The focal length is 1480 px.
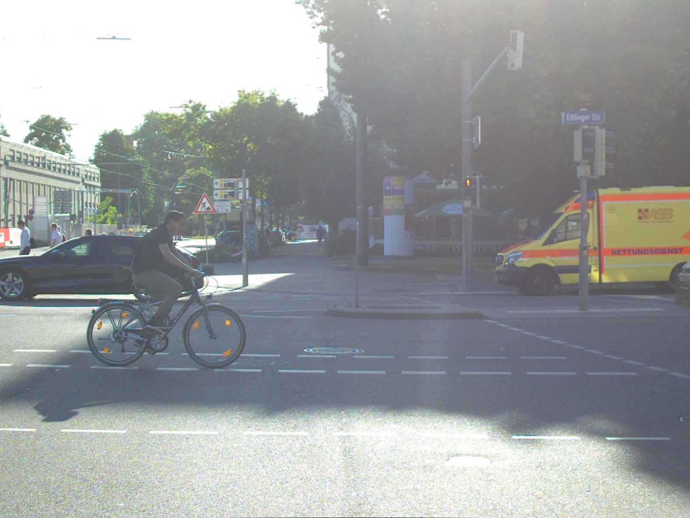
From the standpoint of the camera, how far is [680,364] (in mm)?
17583

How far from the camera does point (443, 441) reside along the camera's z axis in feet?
37.2

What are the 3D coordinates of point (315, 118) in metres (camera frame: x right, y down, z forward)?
(-1.56, -7.52, 79.55)

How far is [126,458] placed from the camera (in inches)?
400

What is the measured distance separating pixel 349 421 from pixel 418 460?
2.03 m

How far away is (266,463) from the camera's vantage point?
10052 mm

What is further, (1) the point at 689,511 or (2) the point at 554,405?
(2) the point at 554,405

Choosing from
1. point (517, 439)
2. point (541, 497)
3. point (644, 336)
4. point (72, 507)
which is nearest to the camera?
point (72, 507)

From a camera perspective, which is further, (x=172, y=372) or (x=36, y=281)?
(x=36, y=281)

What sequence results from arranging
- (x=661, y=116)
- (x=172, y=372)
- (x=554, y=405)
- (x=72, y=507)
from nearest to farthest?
(x=72, y=507)
(x=554, y=405)
(x=172, y=372)
(x=661, y=116)

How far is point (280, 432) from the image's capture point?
1163cm

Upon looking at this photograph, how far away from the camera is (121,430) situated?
38.2 ft

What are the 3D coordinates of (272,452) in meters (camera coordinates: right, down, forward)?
(-0.52, 1.38, 10.66)

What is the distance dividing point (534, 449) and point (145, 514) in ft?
12.3

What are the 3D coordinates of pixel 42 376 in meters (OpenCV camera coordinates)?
(-3.15, 1.22, 15.38)

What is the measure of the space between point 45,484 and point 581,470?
3.57m

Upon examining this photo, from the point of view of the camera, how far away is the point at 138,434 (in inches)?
452

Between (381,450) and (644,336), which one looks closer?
(381,450)

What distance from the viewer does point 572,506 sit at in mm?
8751

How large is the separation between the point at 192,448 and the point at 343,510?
2.53 meters

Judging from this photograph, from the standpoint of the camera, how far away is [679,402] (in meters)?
14.1

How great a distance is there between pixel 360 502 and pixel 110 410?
4673mm

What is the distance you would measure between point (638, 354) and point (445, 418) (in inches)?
262
